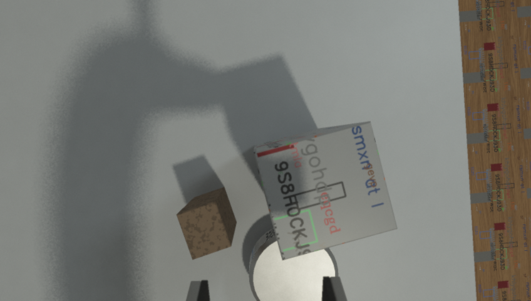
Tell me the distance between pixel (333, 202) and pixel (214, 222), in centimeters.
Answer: 11.5 cm
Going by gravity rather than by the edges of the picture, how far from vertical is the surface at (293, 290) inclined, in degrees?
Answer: 90 deg
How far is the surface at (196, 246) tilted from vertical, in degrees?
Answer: 90 deg
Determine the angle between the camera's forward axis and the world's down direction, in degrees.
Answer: 3 deg
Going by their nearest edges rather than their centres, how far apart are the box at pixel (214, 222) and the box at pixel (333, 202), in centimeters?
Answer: 3.9 cm
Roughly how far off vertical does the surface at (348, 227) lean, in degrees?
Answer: 90 deg
